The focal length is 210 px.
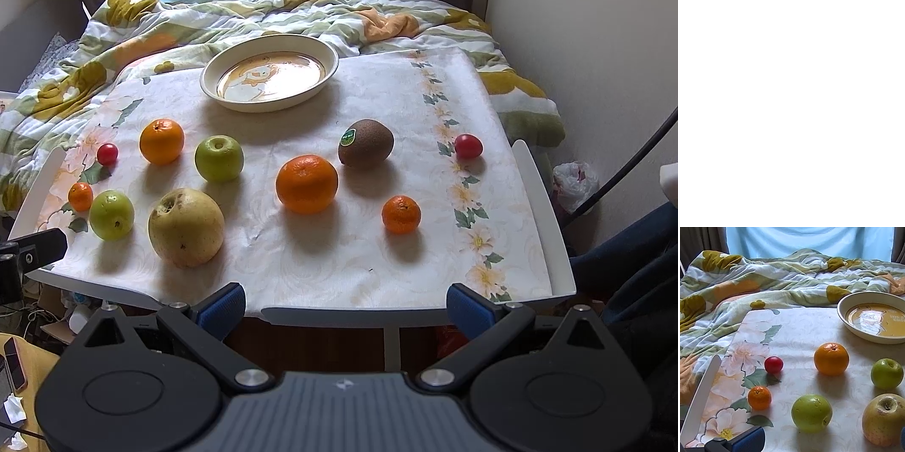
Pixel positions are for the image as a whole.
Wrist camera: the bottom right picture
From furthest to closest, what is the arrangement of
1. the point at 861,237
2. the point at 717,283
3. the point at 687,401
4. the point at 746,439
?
the point at 861,237 > the point at 717,283 > the point at 687,401 > the point at 746,439

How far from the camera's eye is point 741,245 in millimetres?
1560

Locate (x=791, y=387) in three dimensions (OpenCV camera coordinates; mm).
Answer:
(-2, 75, 331)

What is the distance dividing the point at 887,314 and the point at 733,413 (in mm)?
387

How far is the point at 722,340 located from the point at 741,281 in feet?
1.144

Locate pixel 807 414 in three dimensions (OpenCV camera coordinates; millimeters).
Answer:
(17, 89, 243)

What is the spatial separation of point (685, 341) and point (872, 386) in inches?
29.61

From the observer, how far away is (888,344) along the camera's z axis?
38.3 centimetres

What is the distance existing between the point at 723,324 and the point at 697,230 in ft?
3.158

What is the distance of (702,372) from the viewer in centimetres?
64.9

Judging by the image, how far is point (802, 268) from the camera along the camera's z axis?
112.6cm

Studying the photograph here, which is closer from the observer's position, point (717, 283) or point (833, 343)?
point (833, 343)

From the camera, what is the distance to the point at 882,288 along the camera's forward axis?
0.857 meters

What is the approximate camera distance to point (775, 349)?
0.407 meters

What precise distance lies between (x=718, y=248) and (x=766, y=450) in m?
1.530

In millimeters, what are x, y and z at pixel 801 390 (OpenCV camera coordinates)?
(14, 79, 323)

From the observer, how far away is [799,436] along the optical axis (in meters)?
0.262

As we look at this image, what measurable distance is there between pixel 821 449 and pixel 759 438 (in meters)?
0.153

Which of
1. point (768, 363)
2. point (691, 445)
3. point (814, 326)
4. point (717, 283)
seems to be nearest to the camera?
point (691, 445)

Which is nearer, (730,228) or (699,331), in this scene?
(699,331)

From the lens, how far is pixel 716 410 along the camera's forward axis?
1.022ft

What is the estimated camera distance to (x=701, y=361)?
68.4 centimetres
